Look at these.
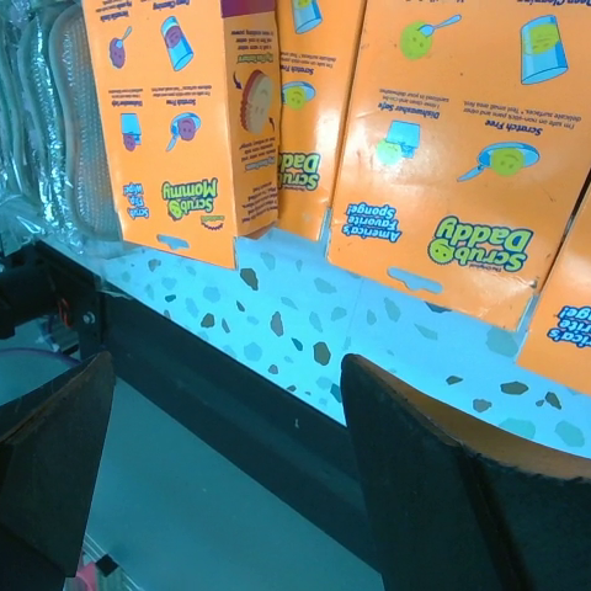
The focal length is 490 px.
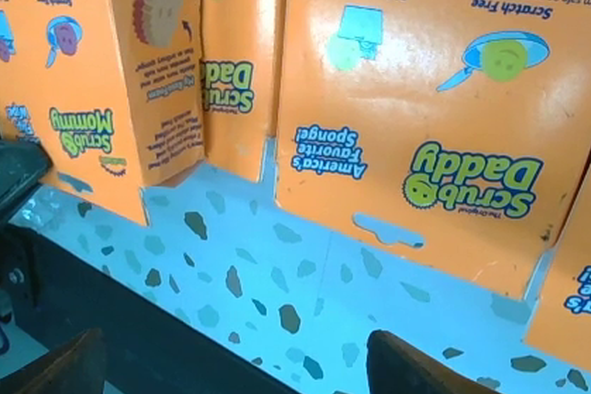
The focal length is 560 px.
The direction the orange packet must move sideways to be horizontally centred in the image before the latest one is right.
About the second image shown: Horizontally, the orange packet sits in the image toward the left.
